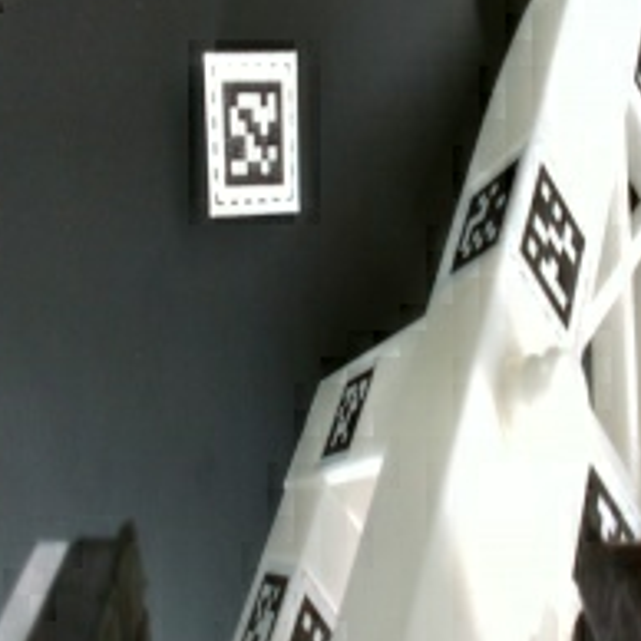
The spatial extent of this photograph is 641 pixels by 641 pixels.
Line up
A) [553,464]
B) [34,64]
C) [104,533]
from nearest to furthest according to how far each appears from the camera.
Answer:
1. [553,464]
2. [34,64]
3. [104,533]

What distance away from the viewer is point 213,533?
22.2 cm

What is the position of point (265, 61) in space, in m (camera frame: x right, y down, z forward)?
(-0.018, -0.049, 0.173)

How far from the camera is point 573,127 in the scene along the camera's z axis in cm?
15.8

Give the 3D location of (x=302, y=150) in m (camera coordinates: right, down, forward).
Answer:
(-0.007, -0.038, 0.207)

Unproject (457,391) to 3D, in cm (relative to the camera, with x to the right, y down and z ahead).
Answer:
(3.5, 1.0, 13.3)

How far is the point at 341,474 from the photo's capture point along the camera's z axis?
0.18 m

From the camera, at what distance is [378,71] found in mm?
206

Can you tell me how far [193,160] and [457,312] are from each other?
0.359 feet

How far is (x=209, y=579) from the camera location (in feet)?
0.74

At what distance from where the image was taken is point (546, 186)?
0.15m

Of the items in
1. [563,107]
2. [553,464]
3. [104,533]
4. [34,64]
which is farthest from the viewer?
[104,533]

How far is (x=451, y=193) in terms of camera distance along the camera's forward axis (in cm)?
21.6

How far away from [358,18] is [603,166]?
0.305ft

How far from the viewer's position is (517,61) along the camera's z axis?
18.0 centimetres

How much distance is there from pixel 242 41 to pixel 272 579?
11.4cm

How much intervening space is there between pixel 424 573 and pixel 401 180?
0.377 ft

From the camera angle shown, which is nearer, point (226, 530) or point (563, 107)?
point (563, 107)

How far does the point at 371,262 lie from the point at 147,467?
0.10 m

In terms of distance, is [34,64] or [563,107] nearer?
[563,107]

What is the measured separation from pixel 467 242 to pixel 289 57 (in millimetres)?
68

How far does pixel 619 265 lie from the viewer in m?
0.17

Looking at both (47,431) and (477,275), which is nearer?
(477,275)
